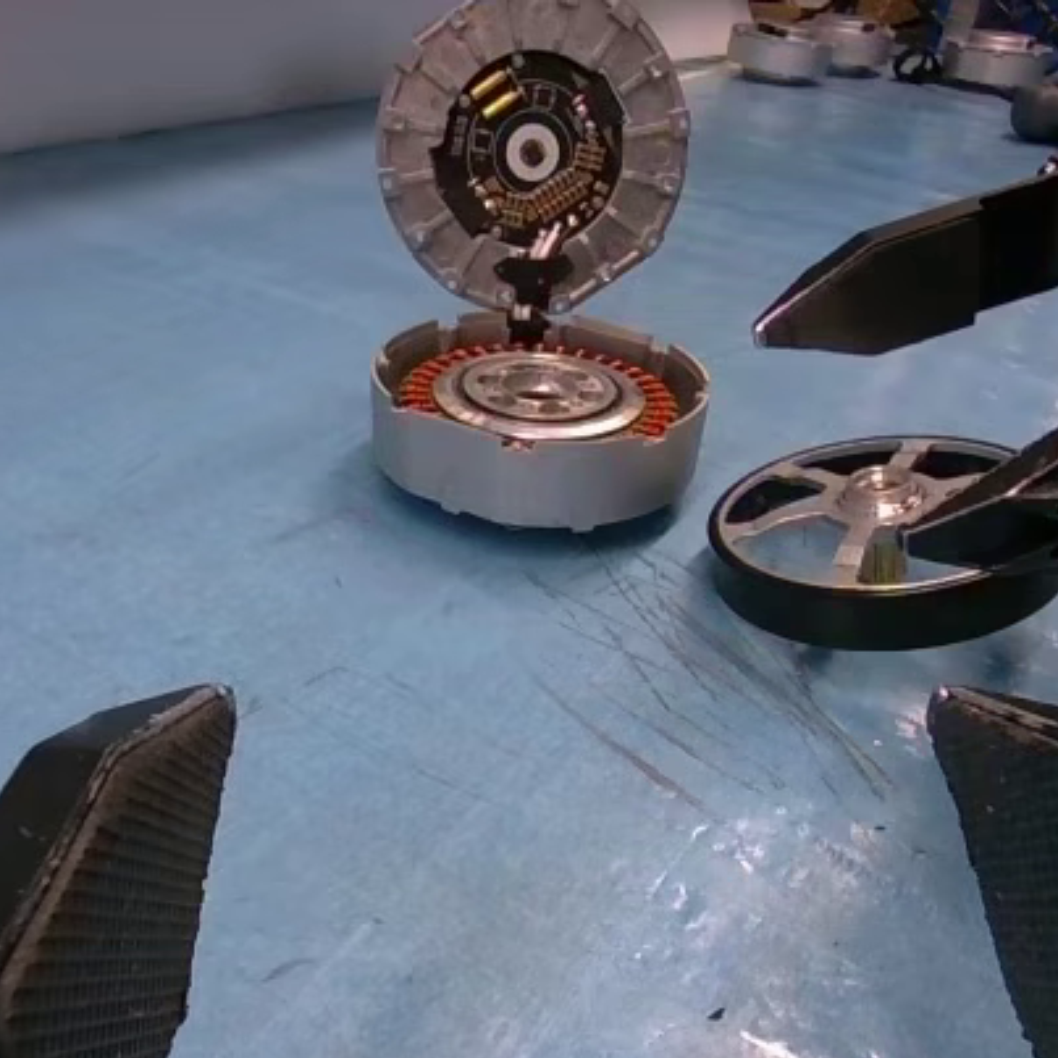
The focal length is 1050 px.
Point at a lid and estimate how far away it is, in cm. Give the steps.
Pixel: (534, 116)
Endpoints: (379, 156), (683, 156)
Span in pixels = 683 - 379 = 304 px
Physical span ~ 8.9 cm
Depth = focal length * physical span / span in pixels = 1050 * 8.9 / 304 = 30.7 cm
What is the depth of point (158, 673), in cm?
22.8
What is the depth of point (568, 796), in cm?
20.6
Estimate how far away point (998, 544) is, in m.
0.180
